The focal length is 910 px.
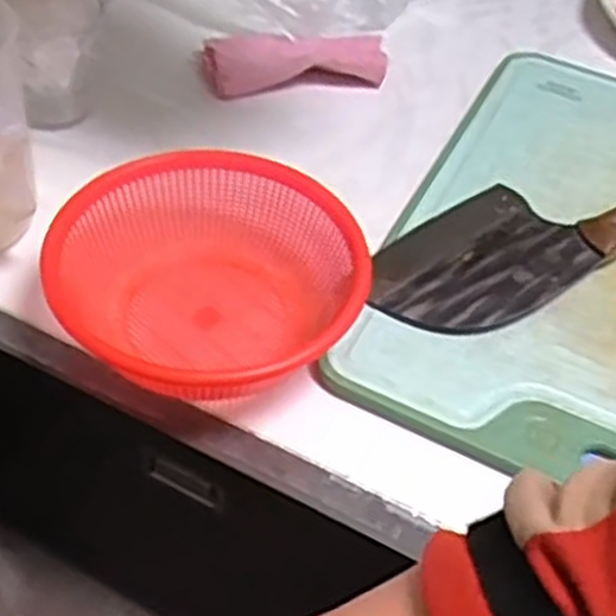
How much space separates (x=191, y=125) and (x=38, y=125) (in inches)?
4.56

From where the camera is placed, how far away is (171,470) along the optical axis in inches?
20.64

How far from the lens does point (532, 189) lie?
672mm

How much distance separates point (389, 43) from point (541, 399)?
38.8 cm

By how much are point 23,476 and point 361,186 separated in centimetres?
32.5

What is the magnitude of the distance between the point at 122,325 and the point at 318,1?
36.1cm

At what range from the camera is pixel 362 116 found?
2.389 feet

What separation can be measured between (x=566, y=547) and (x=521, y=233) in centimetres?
36.2

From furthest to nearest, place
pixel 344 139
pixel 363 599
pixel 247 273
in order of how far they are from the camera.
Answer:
pixel 344 139 → pixel 247 273 → pixel 363 599

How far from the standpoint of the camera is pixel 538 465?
49.8 centimetres

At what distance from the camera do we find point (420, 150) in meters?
0.71

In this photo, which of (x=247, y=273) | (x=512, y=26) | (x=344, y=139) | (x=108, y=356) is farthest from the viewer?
(x=512, y=26)

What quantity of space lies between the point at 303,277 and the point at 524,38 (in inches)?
16.34

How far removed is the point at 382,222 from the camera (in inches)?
26.35

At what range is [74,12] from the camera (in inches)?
23.70

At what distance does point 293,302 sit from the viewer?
1.873ft

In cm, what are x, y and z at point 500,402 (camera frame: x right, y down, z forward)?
(10.9, 5.4, 52.3)

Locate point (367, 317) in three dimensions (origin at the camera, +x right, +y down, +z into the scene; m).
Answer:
(0.036, 0.006, 0.557)

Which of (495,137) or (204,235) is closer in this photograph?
(204,235)

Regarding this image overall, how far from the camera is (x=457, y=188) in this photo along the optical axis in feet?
2.13

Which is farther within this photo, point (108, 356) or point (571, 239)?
point (571, 239)

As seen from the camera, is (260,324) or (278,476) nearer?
(278,476)

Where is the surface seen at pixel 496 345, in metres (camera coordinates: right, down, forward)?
(0.113, 0.023, 0.553)
